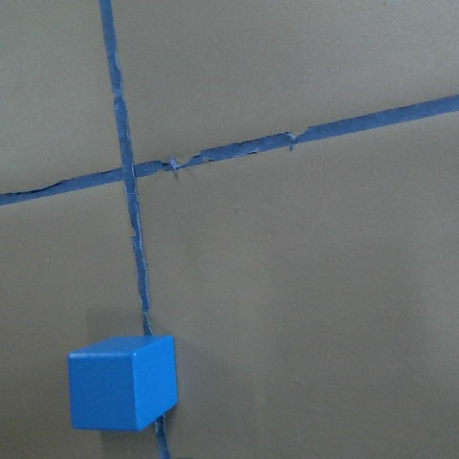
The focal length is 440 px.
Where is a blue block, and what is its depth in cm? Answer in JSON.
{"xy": [123, 375], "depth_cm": 27.3}
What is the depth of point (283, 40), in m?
0.31
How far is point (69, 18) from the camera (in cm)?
34.7
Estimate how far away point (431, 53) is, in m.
0.28
